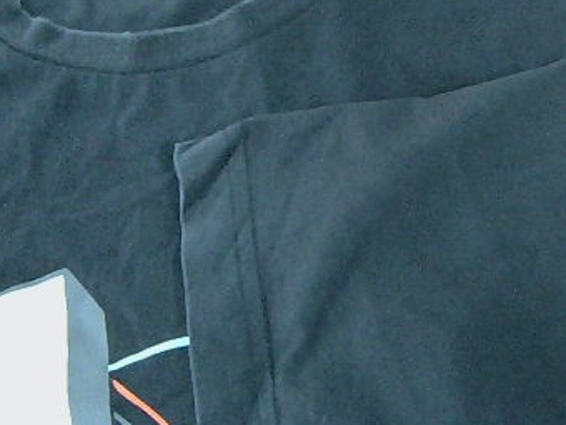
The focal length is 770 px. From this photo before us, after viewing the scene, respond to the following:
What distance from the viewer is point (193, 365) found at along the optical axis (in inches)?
9.06

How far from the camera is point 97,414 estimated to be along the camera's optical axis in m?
0.230

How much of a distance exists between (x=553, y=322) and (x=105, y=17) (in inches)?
7.54

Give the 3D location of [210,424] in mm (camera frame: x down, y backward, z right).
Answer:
(59, -223, -20)

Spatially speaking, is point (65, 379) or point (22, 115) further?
point (22, 115)

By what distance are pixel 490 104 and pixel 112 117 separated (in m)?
0.129

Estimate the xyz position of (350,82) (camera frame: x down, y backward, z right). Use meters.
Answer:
(-0.044, -0.257, 0.023)

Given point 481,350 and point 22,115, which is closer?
point 481,350

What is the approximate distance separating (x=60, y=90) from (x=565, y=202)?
0.177m

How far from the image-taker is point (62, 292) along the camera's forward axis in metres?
0.251

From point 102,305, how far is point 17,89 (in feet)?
0.297

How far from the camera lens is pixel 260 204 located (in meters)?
0.246

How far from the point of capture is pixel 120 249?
0.254 meters

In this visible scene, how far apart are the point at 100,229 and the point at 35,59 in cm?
7.4

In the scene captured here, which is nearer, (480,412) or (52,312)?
(480,412)

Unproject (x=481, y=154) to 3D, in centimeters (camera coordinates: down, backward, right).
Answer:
(-1.8, -23.6, 6.2)

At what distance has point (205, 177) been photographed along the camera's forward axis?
0.833 feet

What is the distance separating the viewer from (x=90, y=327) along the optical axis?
243 millimetres

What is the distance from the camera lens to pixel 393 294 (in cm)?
22.6

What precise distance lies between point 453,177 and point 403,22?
61mm

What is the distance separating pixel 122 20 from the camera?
28.8 centimetres
